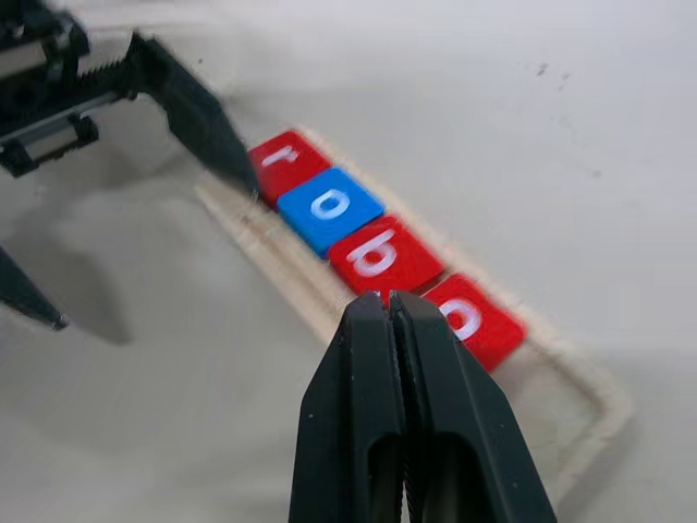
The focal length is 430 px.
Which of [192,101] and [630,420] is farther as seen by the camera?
[192,101]

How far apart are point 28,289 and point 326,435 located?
109 millimetres

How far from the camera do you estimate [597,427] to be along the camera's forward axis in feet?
0.398

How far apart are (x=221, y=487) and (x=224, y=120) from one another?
4.76 inches

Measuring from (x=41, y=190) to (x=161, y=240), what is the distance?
67 mm

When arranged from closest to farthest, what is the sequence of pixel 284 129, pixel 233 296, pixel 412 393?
pixel 412 393 < pixel 233 296 < pixel 284 129

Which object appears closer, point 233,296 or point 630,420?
point 630,420

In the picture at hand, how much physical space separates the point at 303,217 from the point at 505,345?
0.082 meters

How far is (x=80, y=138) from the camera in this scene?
0.550 ft

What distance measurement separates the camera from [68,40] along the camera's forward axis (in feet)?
0.462

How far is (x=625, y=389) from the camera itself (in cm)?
12.7

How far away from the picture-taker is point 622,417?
4.84 inches

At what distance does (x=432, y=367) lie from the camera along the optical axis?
0.067 meters

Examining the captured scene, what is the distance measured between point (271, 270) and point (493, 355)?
0.081 m

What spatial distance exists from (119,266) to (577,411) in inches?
6.47

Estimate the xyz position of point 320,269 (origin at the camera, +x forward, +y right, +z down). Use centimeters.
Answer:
(15.7, -0.8, 0.3)

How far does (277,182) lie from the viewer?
172 millimetres

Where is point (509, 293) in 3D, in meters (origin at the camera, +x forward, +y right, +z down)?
(0.147, 0.057, 0.011)

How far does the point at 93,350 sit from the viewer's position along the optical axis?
0.472ft

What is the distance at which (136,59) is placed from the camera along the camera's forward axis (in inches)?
6.40

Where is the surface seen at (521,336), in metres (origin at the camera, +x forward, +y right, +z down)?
(0.130, 0.054, 0.023)

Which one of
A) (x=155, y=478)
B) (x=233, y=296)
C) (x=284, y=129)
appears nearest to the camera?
(x=155, y=478)
